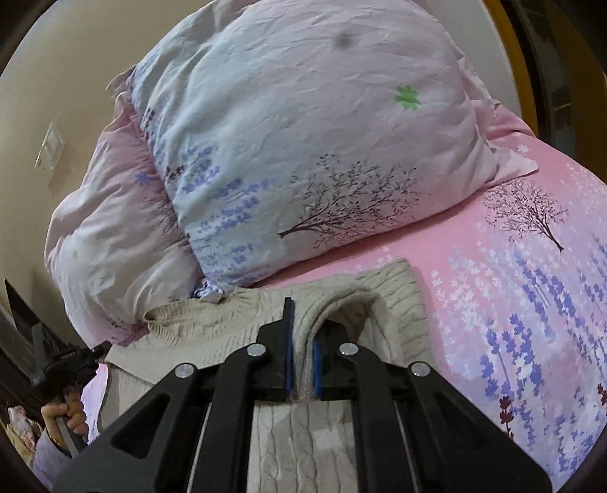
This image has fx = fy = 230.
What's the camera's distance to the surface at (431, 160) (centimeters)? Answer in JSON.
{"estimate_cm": 17.3}

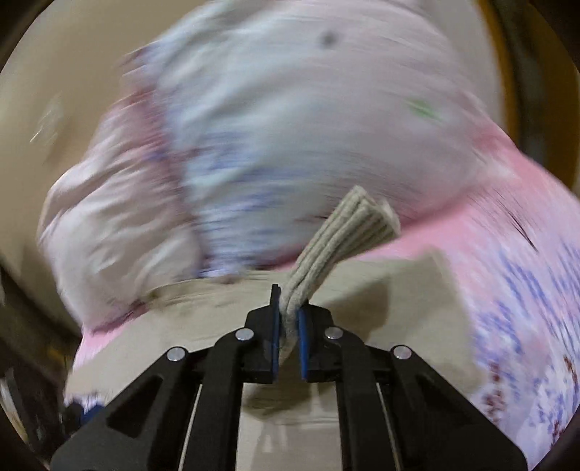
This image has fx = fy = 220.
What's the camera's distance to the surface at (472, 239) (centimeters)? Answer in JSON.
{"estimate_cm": 18.6}

